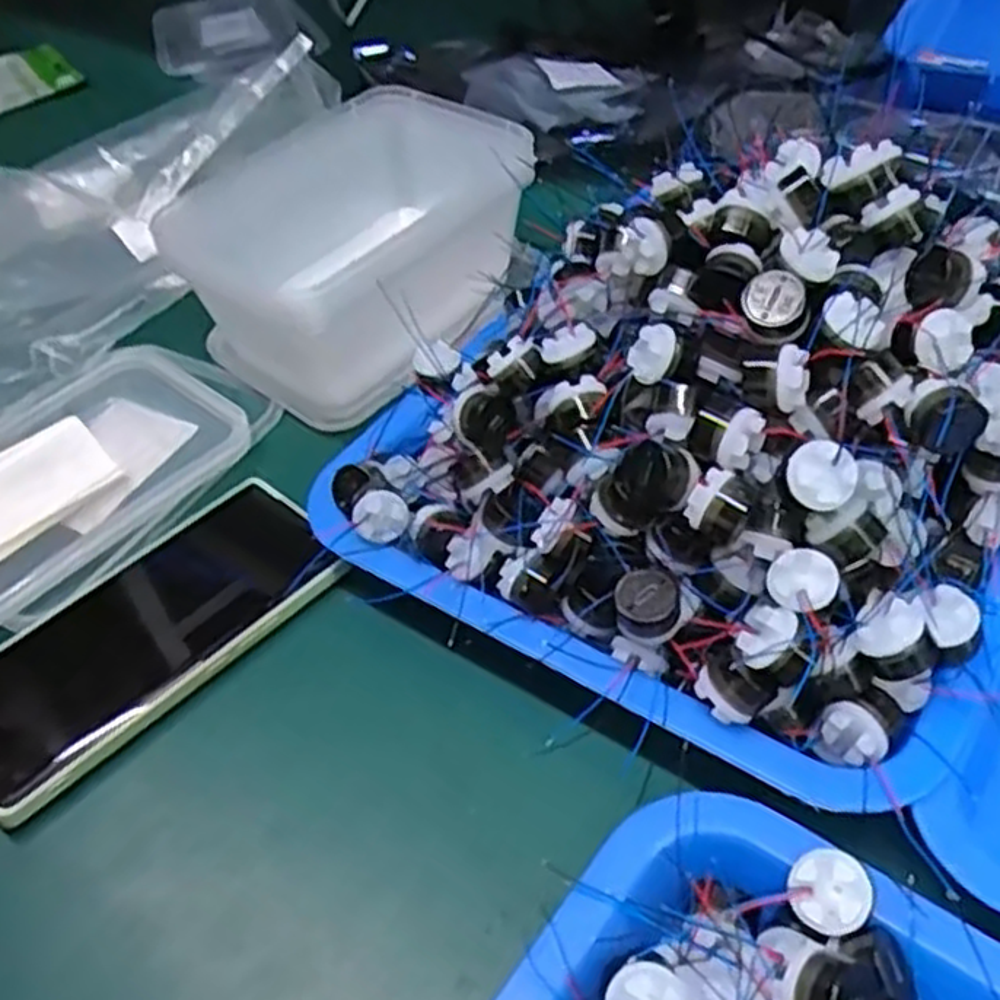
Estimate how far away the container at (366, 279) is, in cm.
49.9
